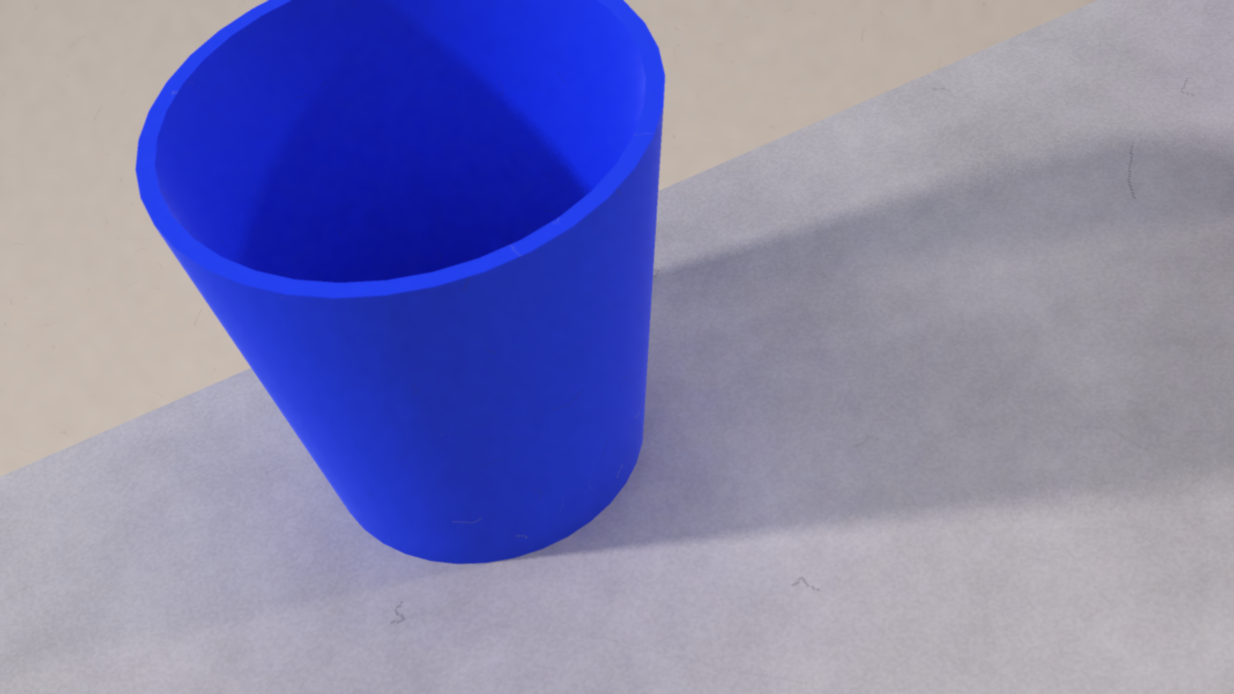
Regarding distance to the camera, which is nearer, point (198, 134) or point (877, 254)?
point (198, 134)

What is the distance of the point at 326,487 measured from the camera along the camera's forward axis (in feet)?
1.09

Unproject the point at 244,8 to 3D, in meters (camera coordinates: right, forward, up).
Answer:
(-0.320, 1.577, 0.291)

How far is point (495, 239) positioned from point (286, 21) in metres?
0.06

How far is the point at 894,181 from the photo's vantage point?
37.1 cm

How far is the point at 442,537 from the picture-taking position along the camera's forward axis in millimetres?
310

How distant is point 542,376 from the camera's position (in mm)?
279

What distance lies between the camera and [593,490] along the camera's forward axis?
0.31 meters

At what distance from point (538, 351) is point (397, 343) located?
0.02 meters

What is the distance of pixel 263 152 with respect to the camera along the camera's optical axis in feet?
1.02

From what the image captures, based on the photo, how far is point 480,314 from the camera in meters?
0.26

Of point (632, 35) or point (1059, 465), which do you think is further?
point (1059, 465)

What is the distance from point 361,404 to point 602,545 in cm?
5.9

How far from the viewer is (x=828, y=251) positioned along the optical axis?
36.0cm

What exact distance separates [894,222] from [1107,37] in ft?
0.24

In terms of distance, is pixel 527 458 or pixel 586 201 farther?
pixel 527 458

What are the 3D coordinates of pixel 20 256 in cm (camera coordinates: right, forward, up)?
(-45.1, 138.6, 6.8)
